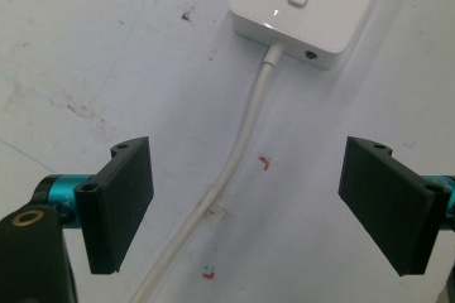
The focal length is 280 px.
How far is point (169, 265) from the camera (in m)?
0.215
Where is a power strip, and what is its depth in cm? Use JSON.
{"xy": [314, 25], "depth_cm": 18.0}
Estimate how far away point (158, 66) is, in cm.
22.8
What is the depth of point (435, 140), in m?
0.190
